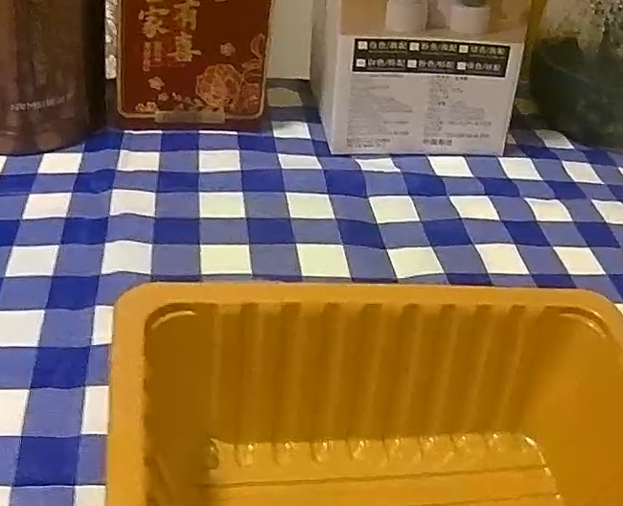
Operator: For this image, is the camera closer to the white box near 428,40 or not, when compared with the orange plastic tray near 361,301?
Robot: No.
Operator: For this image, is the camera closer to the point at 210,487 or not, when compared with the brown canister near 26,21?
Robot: Yes.
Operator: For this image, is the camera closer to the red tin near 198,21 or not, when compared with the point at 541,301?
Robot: No.
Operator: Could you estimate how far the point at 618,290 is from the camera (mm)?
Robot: Around 407 mm.
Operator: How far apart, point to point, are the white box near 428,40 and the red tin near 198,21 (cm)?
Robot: Around 15.4 cm.
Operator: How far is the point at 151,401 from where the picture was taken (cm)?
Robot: Around 23.6 cm.
